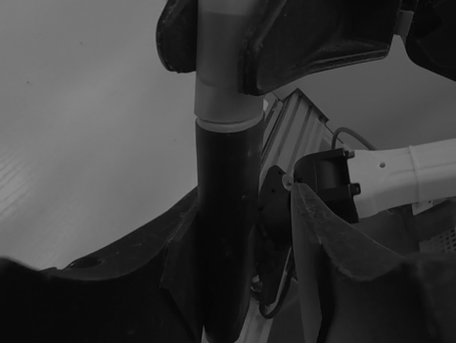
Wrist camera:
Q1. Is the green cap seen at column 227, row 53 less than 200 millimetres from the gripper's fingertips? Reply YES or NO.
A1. YES

